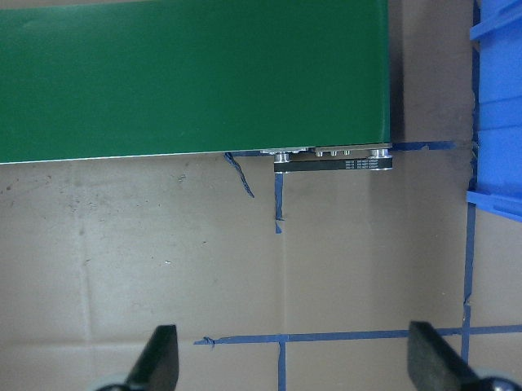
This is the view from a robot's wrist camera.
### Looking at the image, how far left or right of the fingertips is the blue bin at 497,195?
0.237 m to the right

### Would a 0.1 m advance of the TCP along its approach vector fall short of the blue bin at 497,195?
Yes

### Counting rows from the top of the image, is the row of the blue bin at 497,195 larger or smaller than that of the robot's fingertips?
Smaller

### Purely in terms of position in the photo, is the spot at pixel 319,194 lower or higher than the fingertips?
Higher

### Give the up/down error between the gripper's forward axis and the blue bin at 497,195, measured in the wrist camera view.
0.036 m up

